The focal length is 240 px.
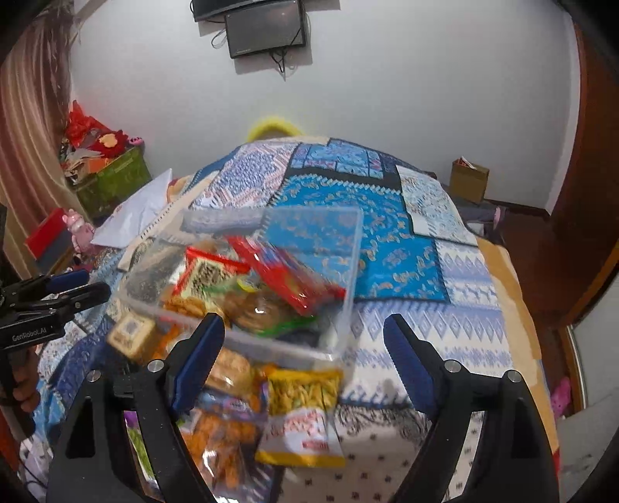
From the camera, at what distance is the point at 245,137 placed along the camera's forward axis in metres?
1.263

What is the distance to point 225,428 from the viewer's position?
141mm

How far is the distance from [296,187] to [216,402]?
1.163 ft

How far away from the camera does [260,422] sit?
0.165 metres

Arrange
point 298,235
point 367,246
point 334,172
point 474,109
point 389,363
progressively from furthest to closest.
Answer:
1. point 474,109
2. point 334,172
3. point 298,235
4. point 367,246
5. point 389,363

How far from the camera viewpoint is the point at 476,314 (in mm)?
211

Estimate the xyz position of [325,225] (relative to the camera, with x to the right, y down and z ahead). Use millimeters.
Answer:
(26, -35, 270)

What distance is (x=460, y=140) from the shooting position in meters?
1.048

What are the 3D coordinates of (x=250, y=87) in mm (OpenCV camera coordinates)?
(-284, -918, 1041)

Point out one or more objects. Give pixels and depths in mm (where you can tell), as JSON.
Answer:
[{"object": "red pack", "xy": [286, 272], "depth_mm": 190}, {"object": "orange bag", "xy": [222, 435], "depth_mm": 137}, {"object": "dark screen", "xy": [265, 33]}, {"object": "yellow bag", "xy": [304, 391], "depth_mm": 170}]

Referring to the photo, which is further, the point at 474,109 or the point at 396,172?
the point at 474,109

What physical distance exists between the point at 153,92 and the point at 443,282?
1.734 metres

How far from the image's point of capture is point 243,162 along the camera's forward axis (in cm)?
48.8

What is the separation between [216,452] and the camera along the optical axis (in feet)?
0.409

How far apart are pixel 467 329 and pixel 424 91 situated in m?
1.273

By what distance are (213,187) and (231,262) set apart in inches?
10.08

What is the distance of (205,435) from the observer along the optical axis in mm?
133

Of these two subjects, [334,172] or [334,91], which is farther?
[334,91]
